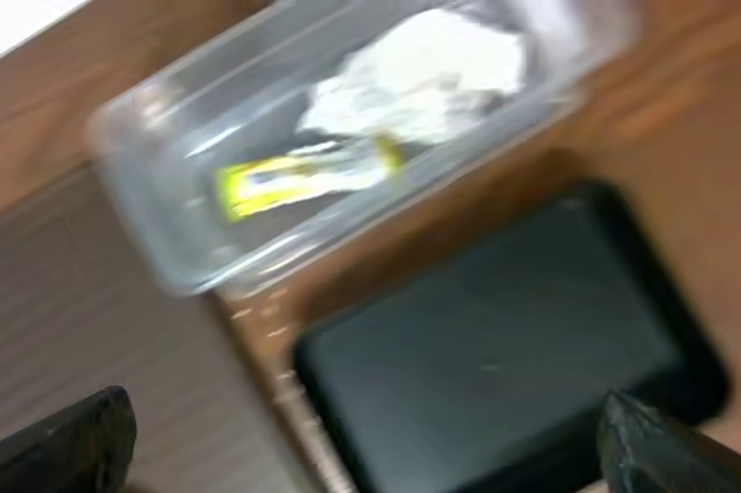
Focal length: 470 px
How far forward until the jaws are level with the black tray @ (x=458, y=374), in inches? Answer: 8.8 inches from the fingertips.
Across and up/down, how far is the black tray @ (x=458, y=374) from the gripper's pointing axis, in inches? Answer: Go 3.0 inches to the right and 6.3 inches down.
